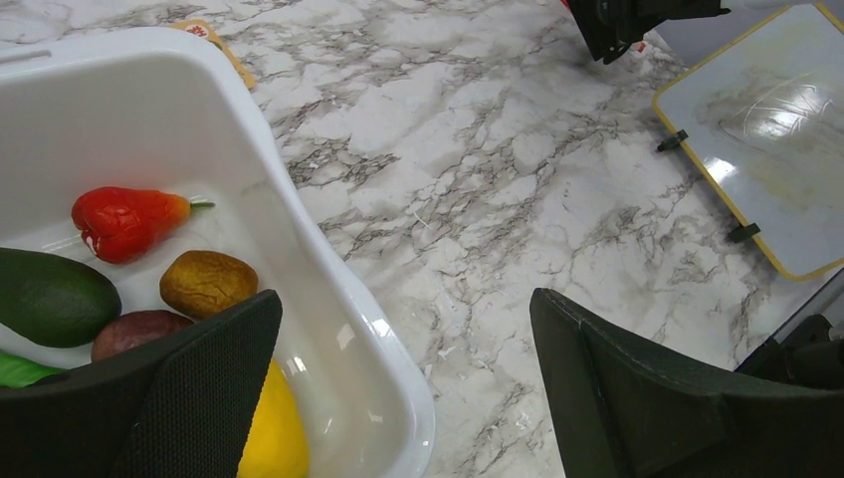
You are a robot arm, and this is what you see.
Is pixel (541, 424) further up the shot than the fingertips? No
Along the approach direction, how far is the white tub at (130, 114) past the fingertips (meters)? Around 0.171 m
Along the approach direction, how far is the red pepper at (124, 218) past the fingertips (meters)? Around 0.132 m
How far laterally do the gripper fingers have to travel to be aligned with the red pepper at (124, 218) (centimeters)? Left by 20.9 cm
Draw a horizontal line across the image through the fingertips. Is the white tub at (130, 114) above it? Yes
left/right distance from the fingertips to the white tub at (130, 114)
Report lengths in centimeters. Left by 19.0 cm
